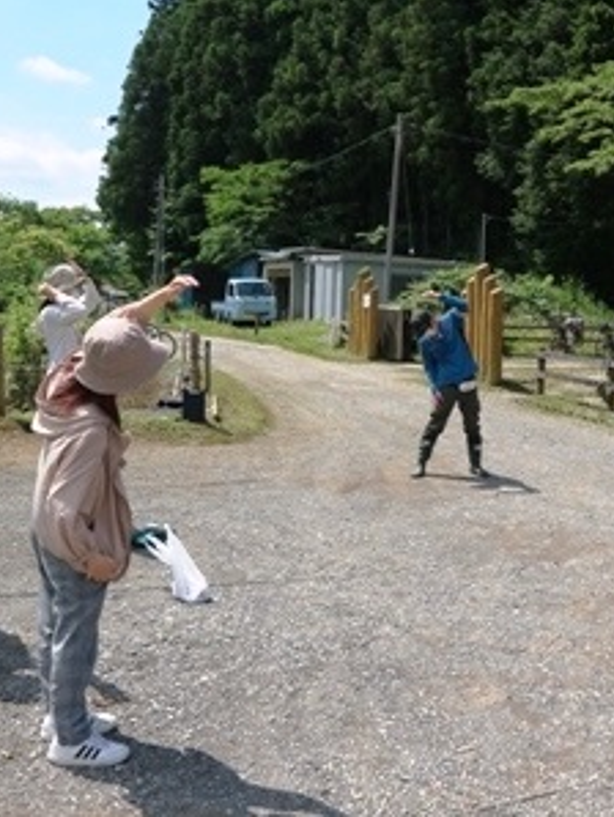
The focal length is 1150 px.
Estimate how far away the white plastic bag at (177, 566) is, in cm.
421.5
